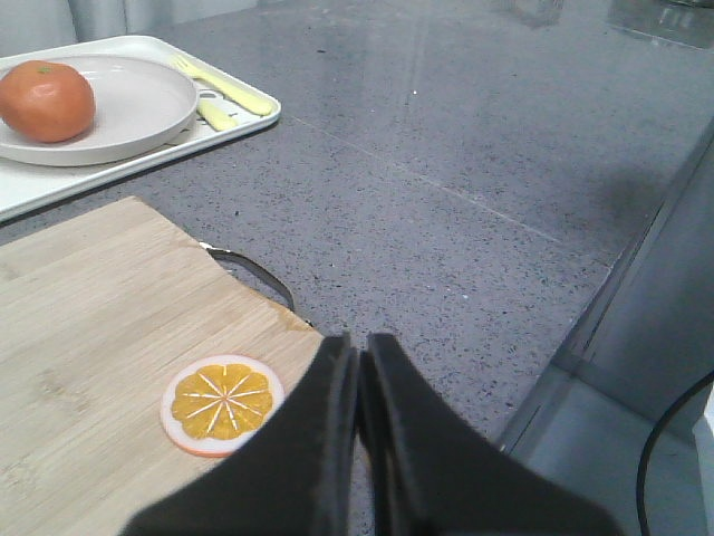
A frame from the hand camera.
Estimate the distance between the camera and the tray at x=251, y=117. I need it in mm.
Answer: 546 mm
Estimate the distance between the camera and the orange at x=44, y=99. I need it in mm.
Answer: 436 mm
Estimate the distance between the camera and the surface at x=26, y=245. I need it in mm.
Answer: 351 mm
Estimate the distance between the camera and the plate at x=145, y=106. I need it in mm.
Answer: 545 mm
